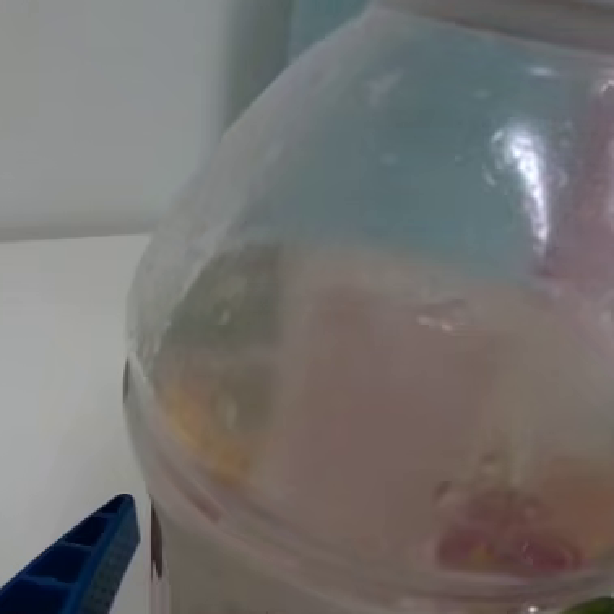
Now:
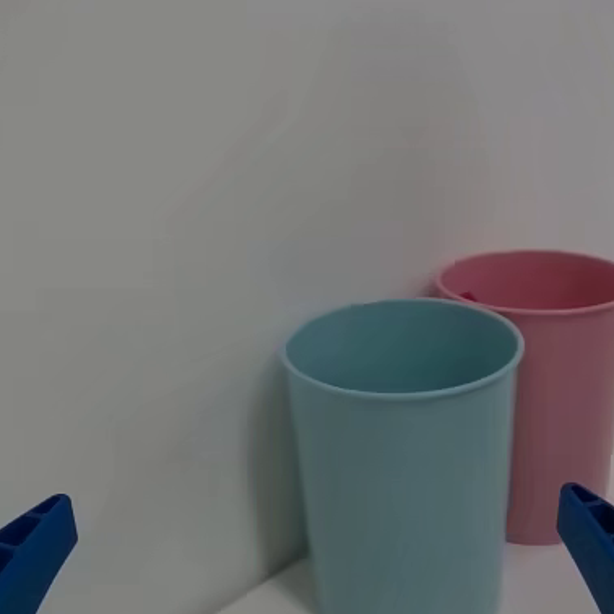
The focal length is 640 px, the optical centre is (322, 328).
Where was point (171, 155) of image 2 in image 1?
out of view
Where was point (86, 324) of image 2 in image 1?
out of view
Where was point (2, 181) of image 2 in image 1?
out of view
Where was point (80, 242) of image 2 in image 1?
out of view
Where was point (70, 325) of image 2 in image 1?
out of view
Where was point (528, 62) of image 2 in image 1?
out of view
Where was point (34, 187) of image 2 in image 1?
out of view
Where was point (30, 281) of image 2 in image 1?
out of view
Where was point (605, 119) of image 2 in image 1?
out of view
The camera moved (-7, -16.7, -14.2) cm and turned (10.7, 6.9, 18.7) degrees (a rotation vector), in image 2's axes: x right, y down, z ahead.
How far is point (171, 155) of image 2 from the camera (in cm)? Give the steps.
Match in image 1: out of view, so can't triangulate
Depth by eye: about 39.8 cm
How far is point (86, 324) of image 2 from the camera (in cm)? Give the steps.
Match in image 1: out of view, so can't triangulate
Depth by eye: about 39.1 cm
